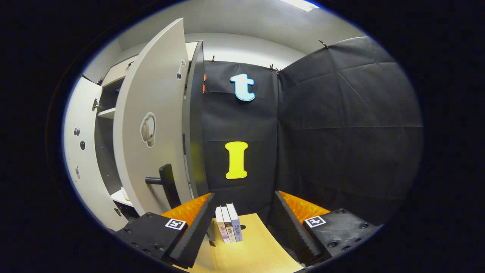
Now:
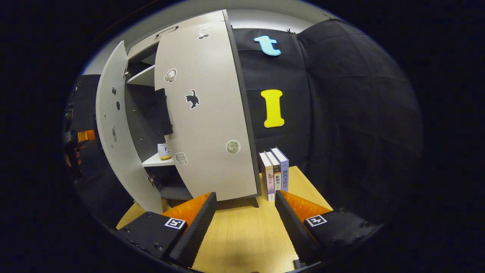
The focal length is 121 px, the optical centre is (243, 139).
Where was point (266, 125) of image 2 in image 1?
[227, 177]
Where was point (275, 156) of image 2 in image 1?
[228, 212]
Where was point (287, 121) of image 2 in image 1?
[250, 173]
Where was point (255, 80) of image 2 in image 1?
[221, 130]
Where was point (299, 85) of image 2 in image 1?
[267, 134]
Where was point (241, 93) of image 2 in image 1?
[189, 167]
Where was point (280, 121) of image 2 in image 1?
[243, 173]
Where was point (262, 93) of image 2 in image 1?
[226, 145]
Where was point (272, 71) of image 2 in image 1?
[240, 120]
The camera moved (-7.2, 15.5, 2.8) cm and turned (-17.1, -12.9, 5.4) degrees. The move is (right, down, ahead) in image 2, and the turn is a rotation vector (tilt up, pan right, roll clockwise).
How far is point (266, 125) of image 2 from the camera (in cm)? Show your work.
In image 1: (227, 177)
Lens distortion: too large to triangulate
Depth ≈ 83.1 cm
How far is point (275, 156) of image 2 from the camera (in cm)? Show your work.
In image 1: (228, 212)
Lens distortion: too large to triangulate
Depth ≈ 55.2 cm
